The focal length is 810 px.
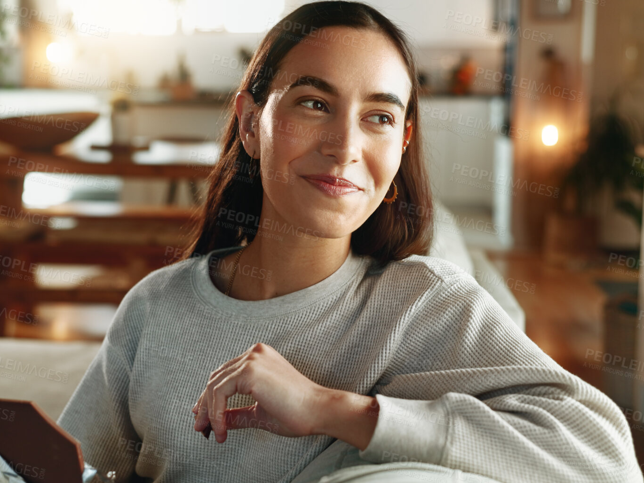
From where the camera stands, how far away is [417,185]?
113 centimetres

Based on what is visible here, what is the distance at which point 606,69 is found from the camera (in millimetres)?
5660

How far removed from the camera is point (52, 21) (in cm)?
766

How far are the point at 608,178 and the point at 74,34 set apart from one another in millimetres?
5002

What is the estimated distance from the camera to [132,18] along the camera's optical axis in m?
7.70

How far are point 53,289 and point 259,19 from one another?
5.17 m

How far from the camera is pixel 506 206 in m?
6.12

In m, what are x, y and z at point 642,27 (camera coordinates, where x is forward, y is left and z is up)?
(5.60, -2.16, 1.45)

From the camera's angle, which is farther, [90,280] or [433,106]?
[433,106]

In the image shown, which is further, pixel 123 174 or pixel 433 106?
pixel 433 106

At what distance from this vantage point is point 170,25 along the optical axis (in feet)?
25.5

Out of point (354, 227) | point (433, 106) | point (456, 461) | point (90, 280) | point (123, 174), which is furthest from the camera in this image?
point (433, 106)

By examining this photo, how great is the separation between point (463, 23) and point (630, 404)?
5.63m

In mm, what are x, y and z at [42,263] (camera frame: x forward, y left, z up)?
(3544, 1250, -99)

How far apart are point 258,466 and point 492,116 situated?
6473 millimetres

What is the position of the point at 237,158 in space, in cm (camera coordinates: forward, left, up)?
(119, 13, 12)

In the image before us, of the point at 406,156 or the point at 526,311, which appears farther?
the point at 526,311

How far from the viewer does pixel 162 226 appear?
352cm

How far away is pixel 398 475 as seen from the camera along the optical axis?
790 mm

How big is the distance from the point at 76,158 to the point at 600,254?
3781 mm

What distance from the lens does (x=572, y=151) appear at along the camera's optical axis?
551 cm

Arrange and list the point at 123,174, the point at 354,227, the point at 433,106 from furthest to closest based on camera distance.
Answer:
the point at 433,106 > the point at 123,174 > the point at 354,227

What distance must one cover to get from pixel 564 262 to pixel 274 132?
4.67 meters
